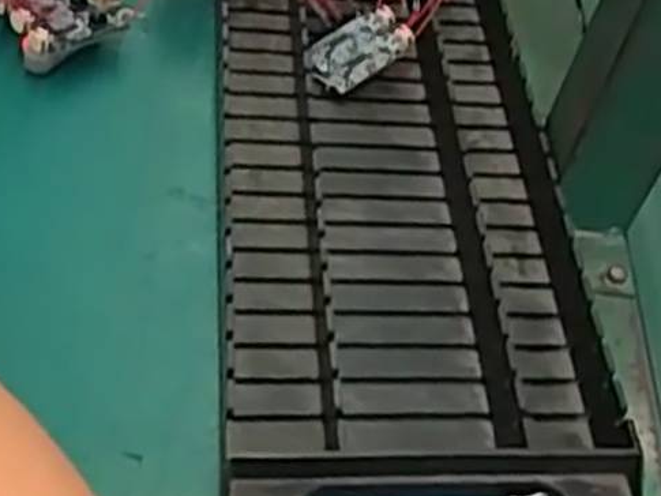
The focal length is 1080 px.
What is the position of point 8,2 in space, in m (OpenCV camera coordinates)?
(-0.144, -0.110, 0.481)

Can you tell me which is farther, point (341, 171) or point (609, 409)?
point (341, 171)

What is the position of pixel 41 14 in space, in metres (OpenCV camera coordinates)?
(-0.131, -0.106, 0.484)

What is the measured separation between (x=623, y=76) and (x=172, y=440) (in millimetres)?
203

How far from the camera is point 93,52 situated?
1.608 ft

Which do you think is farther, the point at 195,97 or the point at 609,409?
the point at 195,97

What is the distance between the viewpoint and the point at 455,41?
0.536m

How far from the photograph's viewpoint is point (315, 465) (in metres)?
0.348

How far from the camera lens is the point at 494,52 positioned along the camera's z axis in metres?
0.522

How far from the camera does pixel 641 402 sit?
0.408 meters

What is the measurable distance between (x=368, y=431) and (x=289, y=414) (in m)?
0.029

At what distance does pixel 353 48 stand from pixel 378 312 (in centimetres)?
14.3

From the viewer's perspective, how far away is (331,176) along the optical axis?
1.501 ft

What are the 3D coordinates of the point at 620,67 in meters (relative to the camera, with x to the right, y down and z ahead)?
(0.102, -0.064, 0.378)

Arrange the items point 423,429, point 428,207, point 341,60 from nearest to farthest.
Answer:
point 423,429 → point 428,207 → point 341,60

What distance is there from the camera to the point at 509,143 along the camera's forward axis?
489 millimetres

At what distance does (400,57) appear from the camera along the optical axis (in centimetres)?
50.3

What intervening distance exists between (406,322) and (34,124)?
0.193m

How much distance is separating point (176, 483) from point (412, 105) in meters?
0.213

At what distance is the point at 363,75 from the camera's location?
49.8 cm

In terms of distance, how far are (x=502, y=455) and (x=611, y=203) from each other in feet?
0.448

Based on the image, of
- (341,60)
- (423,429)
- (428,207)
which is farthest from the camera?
(341,60)

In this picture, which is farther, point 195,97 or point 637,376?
point 195,97
